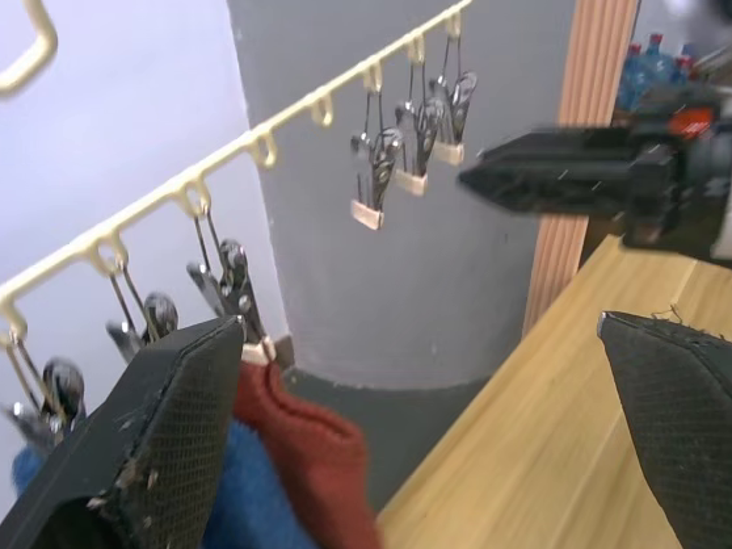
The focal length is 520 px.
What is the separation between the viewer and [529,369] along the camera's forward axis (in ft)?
1.385

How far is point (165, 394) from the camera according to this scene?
6.9cm

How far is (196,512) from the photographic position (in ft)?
0.245

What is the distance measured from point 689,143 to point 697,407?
0.121 metres

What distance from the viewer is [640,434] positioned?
0.293 ft

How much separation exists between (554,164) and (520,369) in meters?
0.273

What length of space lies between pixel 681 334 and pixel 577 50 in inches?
15.93

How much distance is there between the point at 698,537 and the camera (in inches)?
2.83

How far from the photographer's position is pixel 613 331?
0.101m

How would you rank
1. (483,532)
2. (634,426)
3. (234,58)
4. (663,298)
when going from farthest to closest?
(234,58), (663,298), (483,532), (634,426)

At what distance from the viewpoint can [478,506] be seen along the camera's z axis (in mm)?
331

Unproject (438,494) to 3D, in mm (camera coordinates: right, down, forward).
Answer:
(48, 147, 339)

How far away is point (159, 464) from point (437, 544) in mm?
295

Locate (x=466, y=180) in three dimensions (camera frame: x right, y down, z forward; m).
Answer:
(0.041, -0.039, 0.213)

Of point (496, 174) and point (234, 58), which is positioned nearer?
point (496, 174)

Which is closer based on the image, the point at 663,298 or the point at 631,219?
the point at 631,219

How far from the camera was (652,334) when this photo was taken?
8.6cm

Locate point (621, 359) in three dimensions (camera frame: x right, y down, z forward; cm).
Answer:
(4.9, 1.6, 9.7)

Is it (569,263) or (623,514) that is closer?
(623,514)

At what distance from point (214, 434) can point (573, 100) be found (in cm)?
44.2

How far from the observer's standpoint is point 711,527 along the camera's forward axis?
6.9 centimetres

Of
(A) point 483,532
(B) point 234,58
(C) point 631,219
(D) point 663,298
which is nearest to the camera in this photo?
(C) point 631,219
